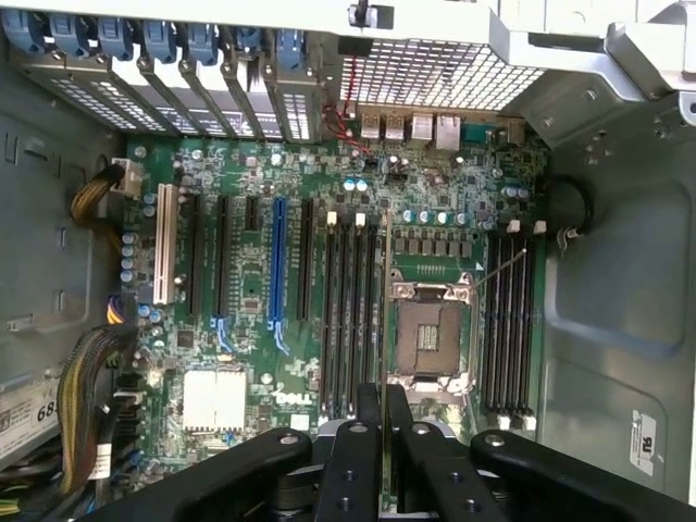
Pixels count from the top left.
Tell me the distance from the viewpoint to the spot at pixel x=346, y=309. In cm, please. approx. 32.5 cm
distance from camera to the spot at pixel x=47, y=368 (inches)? approx. 9.8 in
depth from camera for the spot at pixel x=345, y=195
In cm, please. approx. 32.6 cm
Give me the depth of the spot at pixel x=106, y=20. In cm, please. approx. 19.1 cm
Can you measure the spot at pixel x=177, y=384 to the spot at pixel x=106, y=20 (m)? approx. 0.238 m
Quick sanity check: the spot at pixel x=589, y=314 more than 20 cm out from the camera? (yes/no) yes
